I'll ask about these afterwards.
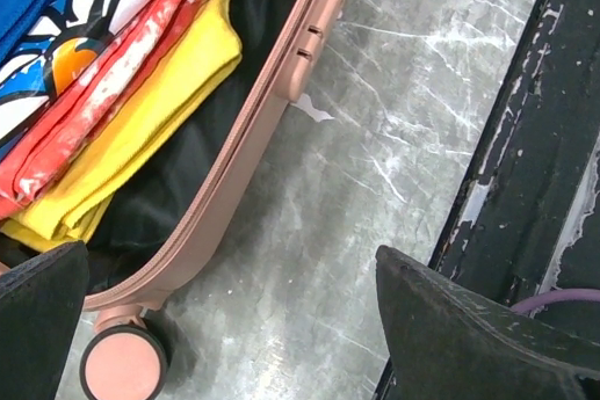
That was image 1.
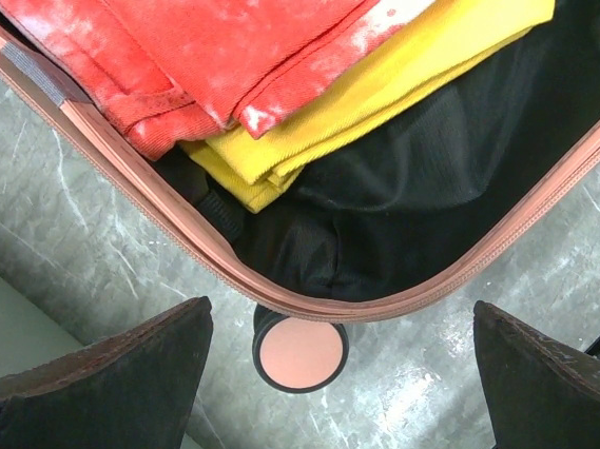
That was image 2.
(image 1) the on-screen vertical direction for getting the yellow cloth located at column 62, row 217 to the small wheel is down
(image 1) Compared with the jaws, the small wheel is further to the left in the image.
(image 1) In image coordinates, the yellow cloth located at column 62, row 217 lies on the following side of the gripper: left.
